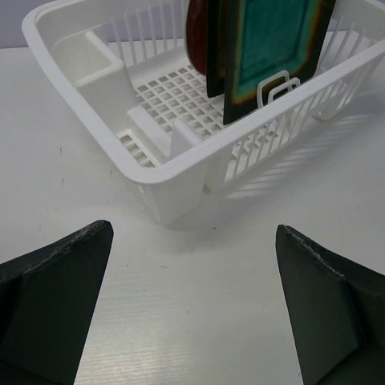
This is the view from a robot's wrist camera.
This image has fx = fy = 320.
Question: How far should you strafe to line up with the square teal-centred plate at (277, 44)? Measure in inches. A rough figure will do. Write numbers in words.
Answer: Right four inches.

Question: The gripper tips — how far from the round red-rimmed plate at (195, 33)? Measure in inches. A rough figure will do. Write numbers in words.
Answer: Thirteen inches.

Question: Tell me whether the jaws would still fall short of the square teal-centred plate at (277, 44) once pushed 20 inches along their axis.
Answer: No.

